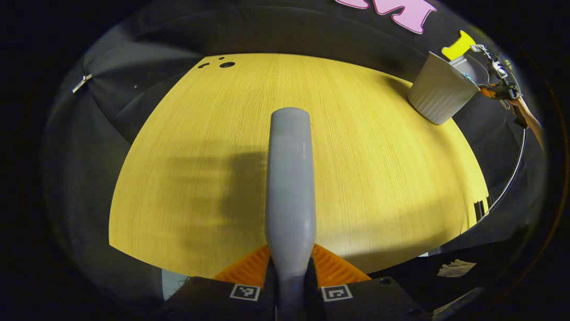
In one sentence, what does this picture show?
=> Your orange-fingered gripper has a smooth grey, elongated object between its fingers, in front of a light wooden tabletop.
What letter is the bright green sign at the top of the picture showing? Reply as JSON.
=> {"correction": "the sign is pink, not green", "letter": "M"}
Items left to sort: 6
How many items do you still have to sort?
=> I still have 6 items to sort.
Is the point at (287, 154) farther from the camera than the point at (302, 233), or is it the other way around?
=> The point at (287, 154)
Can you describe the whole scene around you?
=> You are facing a light wood-grain tabletop surrounded by dark material, with a long grey object between your orange fingers. A grey bin stands at the upper right of the table, with a yellow item and some other things by its rim. Part of a pink sign is visible at the top against the dark background.
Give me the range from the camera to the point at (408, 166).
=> 28.4 cm
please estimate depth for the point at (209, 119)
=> 31.5 cm
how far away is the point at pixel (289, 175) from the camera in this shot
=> 11.3 cm
